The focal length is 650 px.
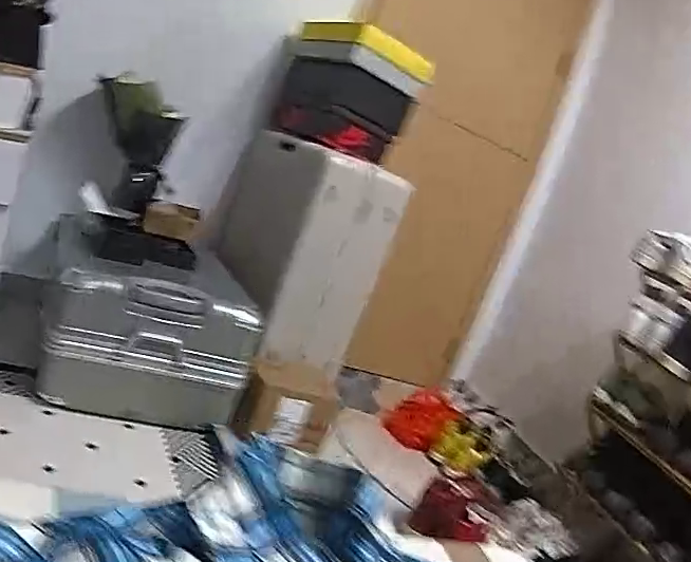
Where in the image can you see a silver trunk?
(143, 344)

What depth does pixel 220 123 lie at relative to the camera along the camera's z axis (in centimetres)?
162.7

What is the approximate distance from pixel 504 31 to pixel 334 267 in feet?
3.49

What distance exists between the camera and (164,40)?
1.51 m

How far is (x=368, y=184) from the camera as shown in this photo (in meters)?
1.33

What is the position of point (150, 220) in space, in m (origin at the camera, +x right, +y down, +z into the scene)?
(-0.395, -0.134, 1.318)

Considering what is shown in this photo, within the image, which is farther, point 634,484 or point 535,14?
point 535,14

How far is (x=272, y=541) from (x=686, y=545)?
1.11m

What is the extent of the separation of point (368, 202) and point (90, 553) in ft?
3.66

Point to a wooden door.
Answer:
(481, 133)

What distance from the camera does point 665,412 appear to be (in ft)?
4.07

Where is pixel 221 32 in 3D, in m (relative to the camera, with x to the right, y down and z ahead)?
(-0.273, -0.638, 1.557)

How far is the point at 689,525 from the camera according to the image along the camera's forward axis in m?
1.12

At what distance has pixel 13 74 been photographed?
1028 mm

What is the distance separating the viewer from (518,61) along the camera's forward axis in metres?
1.91

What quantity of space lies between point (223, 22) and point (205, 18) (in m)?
0.04

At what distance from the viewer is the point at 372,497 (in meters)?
0.39
